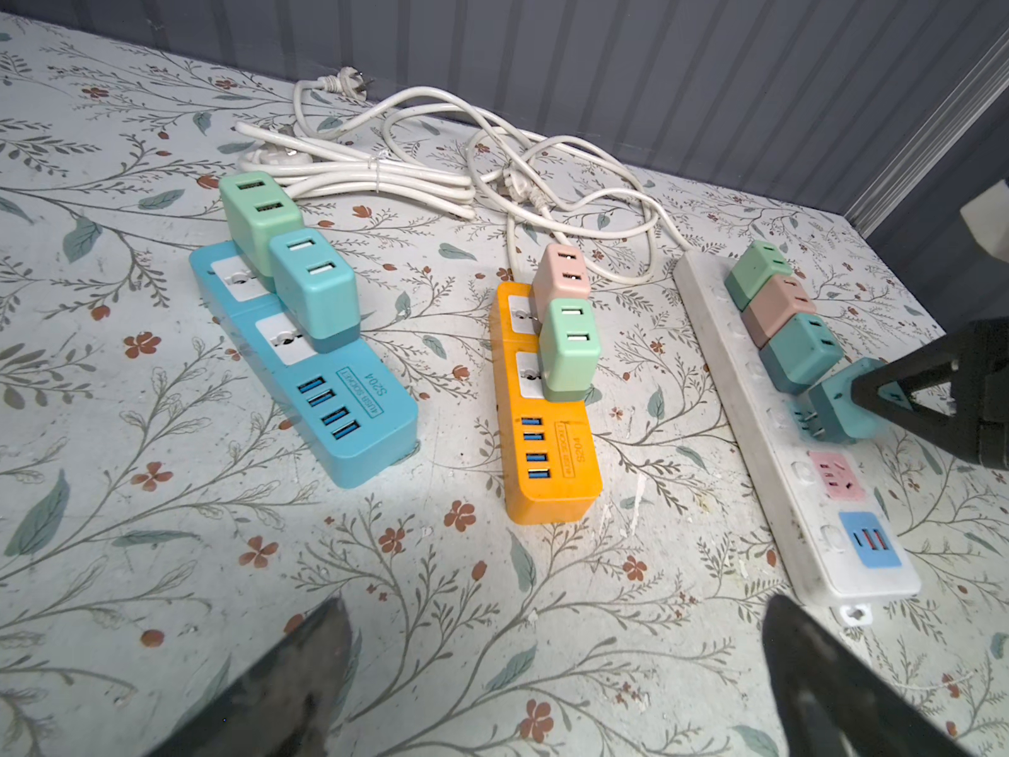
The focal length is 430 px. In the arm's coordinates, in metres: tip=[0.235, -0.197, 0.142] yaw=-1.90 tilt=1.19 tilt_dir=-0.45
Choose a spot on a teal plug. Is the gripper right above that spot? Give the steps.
Teal plug: pixel (569, 342)
Where the gripper would land: (463, 698)
Gap right in the picture ≈ 0.027 m
Gap up in the picture ≈ 0.140 m
Picture right, in the arm's axes = (cos(yaw), sin(yaw)) = (cos(-1.90), sin(-1.90)) = (-0.323, -0.946)
Picture up, in the arm's axes = (-sin(yaw), cos(yaw)) = (0.946, -0.323)
Move = gap right × picture right + gap up × picture up = 0.027 × (-0.323, -0.946) + 0.140 × (0.946, -0.323) = (0.124, -0.071) m
New position = tip + move = (0.235, -0.197) + (0.124, -0.071) = (0.359, -0.268) m
Distance to move = √(0.124² + (-0.071)²) = 0.143 m
Lined up (within 0.02 m)? 0.143 ≥ 0.02, so no
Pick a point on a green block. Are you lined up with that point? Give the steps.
Green block: pixel (763, 264)
Where the gripper would land: (463, 698)
Gap right in the picture ≈ 0.204 m
Gap up in the picture ≈ 0.281 m
Picture right, in the arm's axes = (cos(yaw), sin(yaw)) = (cos(-1.90), sin(-1.90)) = (-0.323, -0.946)
Picture up, in the arm's axes = (-sin(yaw), cos(yaw)) = (0.946, -0.323)
Move = gap right × picture right + gap up × picture up = 0.204 × (-0.323, -0.946) + 0.281 × (0.946, -0.323) = (0.200, -0.284) m
New position = tip + move = (0.235, -0.197) + (0.200, -0.284) = (0.435, -0.481) m
Distance to move = √(0.200² + (-0.284)²) = 0.347 m
Lined up (within 0.02 m)? 0.347 ≥ 0.02, so no
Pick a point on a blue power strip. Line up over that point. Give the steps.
Blue power strip: pixel (347, 403)
Where the gripper would land: (463, 698)
Gap right in the picture ≈ -0.080 m
Gap up in the picture ≈ 0.112 m
Picture right, in the arm's axes = (cos(yaw), sin(yaw)) = (cos(-1.90), sin(-1.90)) = (-0.323, -0.946)
Picture up, in the arm's axes = (-sin(yaw), cos(yaw)) = (0.946, -0.323)
Move = gap right × picture right + gap up × picture up = -0.080 × (-0.323, -0.946) + 0.112 × (0.946, -0.323) = (0.132, 0.040) m
New position = tip + move = (0.235, -0.197) + (0.132, 0.040) = (0.367, -0.157) m
Distance to move = √(0.132² + 0.040²) = 0.138 m
Lined up before the move (within 0.02 m)? 0.138 ≥ 0.02, so no
